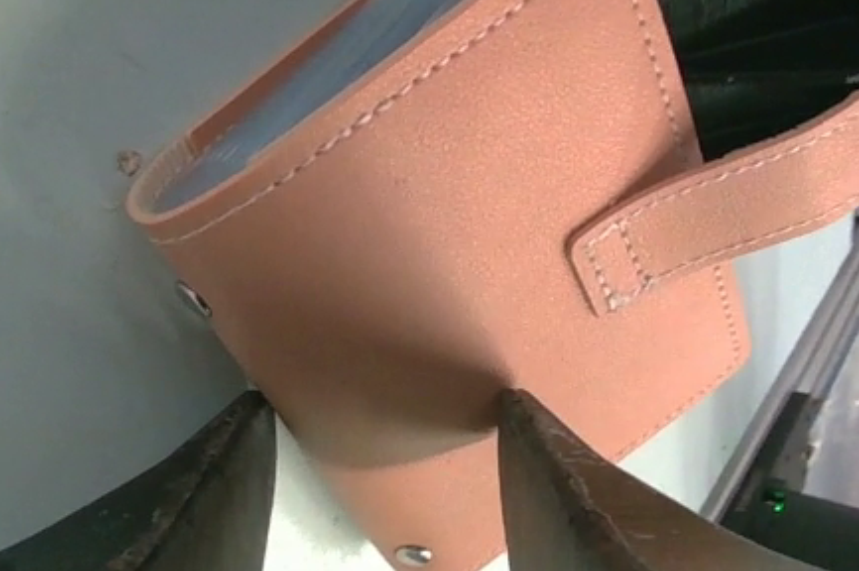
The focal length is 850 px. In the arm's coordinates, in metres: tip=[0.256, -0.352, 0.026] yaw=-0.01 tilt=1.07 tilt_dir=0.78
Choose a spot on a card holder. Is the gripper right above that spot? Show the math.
Card holder: at (471, 242)
Spot straight below the gripper: (382, 406)
Gap right in the picture ≈ -0.006 m (measured in the arm's xy plane; from this camera angle, the point appears right of the landing spot)
Gap up in the picture ≈ 0.031 m
Picture right, in the arm's axes = (cos(yaw), sin(yaw)) = (cos(-0.01), sin(-0.01)) = (1.000, -0.010)
Picture up, in the arm's axes = (-sin(yaw), cos(yaw)) = (0.010, 1.000)
Move = gap right * picture right + gap up * picture up = -0.006 * (1.000, -0.010) + 0.031 * (0.010, 1.000) = (-0.006, 0.031) m
Target = tip + move = (0.256, -0.352) + (-0.006, 0.031) = (0.250, -0.321) m
Length of the move = sqrt((-0.006)^2 + 0.031^2) = 0.032 m
Lined up (within 0.02 m)? 0.032 >= 0.02, so no
